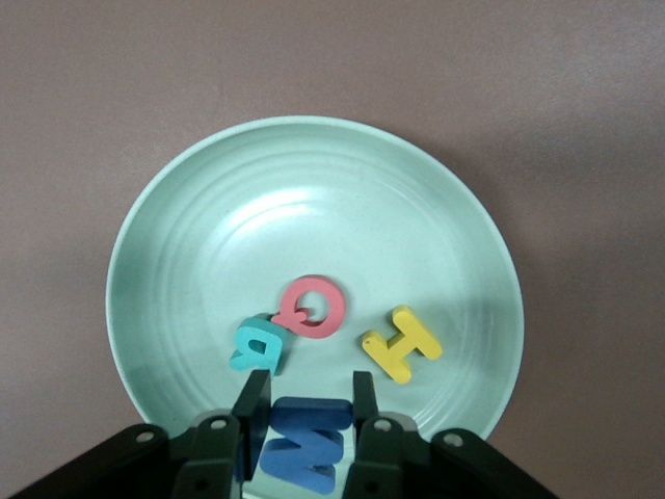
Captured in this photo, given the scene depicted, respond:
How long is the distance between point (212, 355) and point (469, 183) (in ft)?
0.54

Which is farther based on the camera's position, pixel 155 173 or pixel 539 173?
pixel 155 173

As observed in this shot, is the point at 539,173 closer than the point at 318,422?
No

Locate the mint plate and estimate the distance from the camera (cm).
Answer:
[187, 260], 21.2 cm

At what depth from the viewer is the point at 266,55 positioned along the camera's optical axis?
7.49 inches

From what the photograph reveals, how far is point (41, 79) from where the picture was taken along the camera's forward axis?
20.6 cm

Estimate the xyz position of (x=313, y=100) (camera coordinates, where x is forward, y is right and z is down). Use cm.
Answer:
(19.2, -1.1, -7.3)

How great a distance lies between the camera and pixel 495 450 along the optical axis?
105 millimetres

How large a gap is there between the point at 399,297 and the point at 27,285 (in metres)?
0.21

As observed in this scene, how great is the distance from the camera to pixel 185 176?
0.19 meters

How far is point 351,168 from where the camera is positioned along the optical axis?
19.0 cm

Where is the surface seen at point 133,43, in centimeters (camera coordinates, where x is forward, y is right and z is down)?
(19.6, -10.0, -10.4)

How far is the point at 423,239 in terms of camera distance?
7.67 inches

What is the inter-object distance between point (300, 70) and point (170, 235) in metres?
0.10

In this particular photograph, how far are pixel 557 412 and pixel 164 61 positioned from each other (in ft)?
0.88

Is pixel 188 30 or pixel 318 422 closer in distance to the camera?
pixel 318 422

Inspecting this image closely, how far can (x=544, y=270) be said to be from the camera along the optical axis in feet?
0.65

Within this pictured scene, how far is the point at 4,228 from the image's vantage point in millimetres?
227
